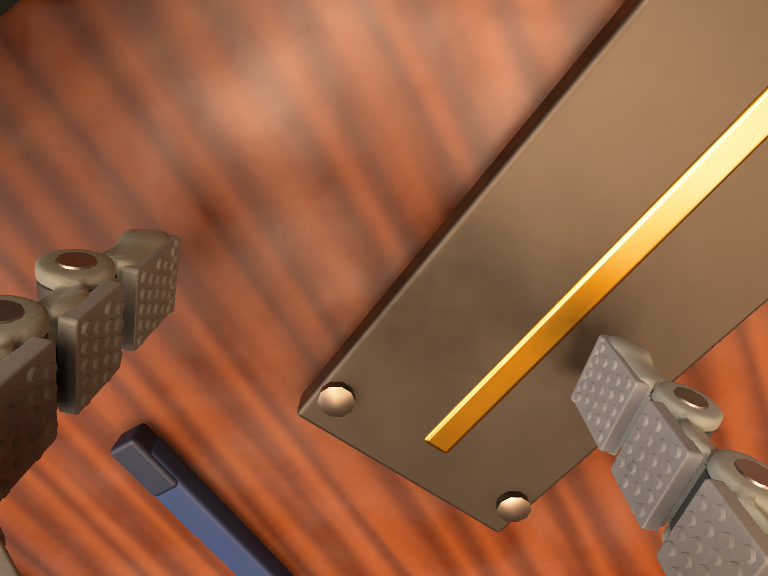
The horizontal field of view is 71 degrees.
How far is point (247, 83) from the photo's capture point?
0.15 m

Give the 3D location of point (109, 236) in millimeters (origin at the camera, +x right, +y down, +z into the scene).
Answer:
(-84, -16, 165)

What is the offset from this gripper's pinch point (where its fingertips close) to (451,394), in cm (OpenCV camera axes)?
(2.1, 2.5, 2.4)

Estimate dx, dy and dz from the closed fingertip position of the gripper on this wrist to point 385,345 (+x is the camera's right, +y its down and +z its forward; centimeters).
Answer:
(0.0, 0.9, 1.6)

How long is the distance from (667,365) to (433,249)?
8.3 centimetres

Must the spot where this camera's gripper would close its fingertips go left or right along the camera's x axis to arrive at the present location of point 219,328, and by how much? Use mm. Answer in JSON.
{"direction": "left", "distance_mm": 55}

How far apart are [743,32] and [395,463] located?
157 mm

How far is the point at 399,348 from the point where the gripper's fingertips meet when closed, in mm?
20

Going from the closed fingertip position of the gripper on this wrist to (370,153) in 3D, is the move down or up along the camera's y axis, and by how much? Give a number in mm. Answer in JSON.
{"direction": "up", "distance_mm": 48}

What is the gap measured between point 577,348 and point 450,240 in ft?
0.18

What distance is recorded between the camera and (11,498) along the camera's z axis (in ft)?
0.69

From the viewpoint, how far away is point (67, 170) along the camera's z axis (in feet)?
0.52

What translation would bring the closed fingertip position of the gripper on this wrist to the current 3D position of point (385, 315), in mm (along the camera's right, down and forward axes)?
(0, -1, 12)

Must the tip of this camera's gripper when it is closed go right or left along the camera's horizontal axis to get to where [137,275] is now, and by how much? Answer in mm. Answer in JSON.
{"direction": "left", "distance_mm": 56}

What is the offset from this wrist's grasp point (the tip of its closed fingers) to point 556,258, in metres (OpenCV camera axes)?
(0.048, -0.018, 0.004)

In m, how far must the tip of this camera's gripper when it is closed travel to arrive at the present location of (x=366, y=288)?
0.02

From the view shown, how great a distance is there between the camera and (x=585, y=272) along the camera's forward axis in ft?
0.51

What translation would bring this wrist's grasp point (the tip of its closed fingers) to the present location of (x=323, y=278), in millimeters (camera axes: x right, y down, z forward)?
(-20, -12, 21)

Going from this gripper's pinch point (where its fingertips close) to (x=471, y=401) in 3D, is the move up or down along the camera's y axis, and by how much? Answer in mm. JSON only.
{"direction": "down", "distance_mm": 27}

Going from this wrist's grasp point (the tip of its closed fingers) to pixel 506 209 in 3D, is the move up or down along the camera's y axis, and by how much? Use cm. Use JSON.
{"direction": "up", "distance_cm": 3.1}
